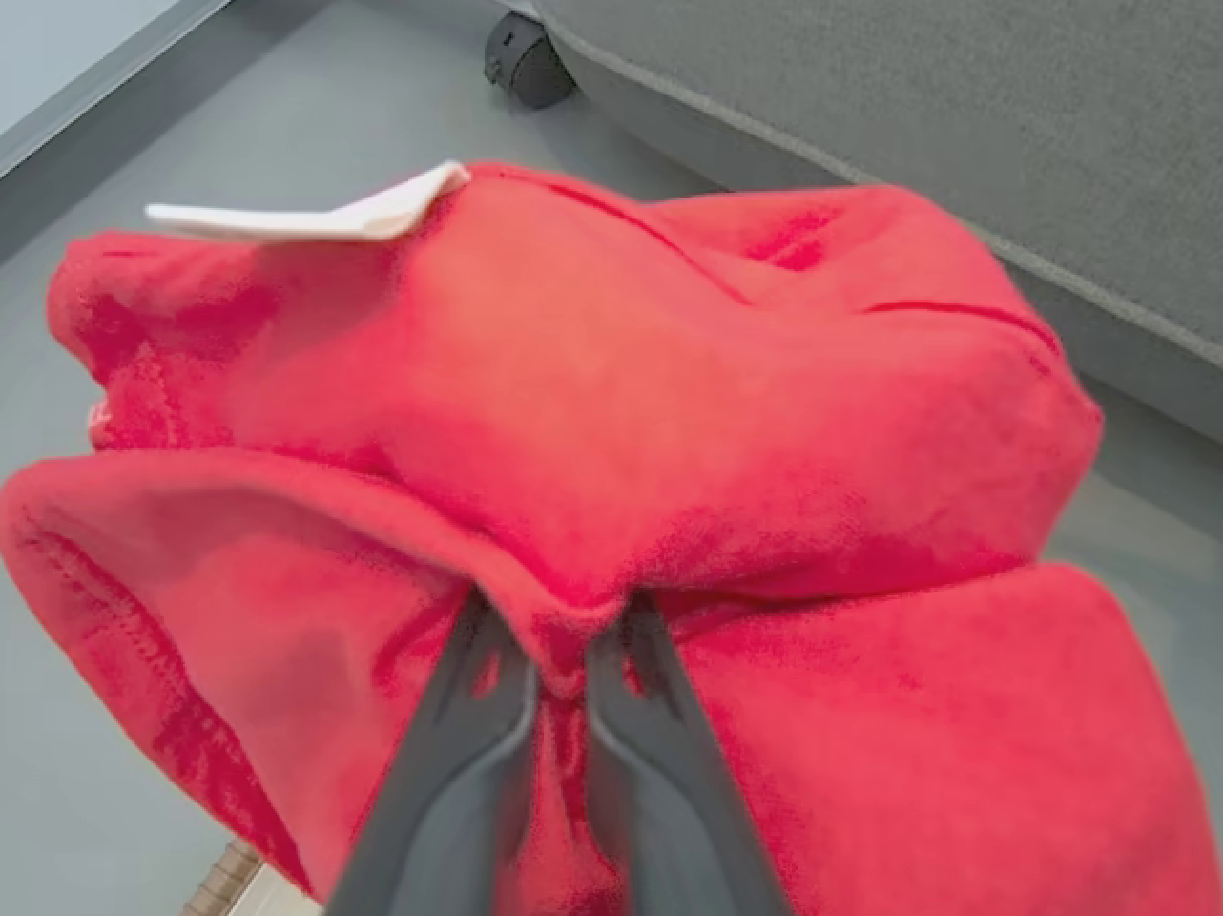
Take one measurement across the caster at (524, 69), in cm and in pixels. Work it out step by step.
Real size: about 6.5 cm
Edges: (498, 24), (547, 108)
Size in pixels = sqrt((547 - 498)^2 + (108 - 24)^2) = 97 px
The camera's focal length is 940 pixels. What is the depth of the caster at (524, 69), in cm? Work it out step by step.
Depth = focal length * real size / size in pixels = 940 * 6.5 / 97 = 63.0 cm
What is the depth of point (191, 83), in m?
0.665
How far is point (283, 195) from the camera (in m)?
0.610
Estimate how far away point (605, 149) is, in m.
0.611
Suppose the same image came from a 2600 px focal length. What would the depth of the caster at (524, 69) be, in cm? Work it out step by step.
Depth = focal length * real size / size in pixels = 2600 * 6.5 / 97 = 174.2 cm
